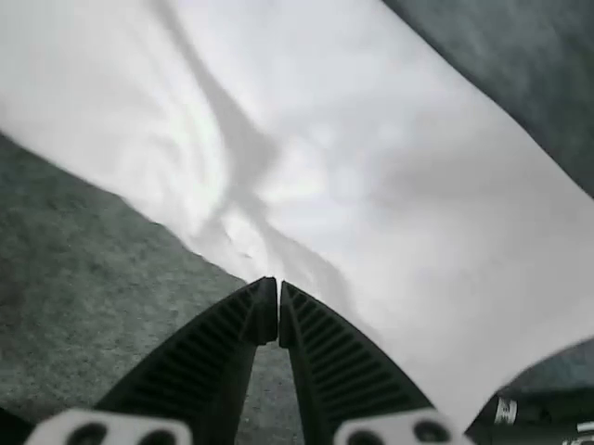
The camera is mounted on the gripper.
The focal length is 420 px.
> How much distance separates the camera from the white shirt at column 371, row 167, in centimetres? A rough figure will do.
About 19 centimetres from the camera.
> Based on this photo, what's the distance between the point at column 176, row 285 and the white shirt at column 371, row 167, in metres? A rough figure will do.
It comes to 0.12 metres.
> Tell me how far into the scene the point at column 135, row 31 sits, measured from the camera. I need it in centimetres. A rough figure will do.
I'd estimate 17 centimetres.
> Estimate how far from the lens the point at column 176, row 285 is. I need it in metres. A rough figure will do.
It's 0.22 metres away.
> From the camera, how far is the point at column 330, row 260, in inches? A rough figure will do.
The point at column 330, row 260 sits about 8 inches away.
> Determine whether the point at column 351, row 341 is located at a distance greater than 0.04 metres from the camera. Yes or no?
yes
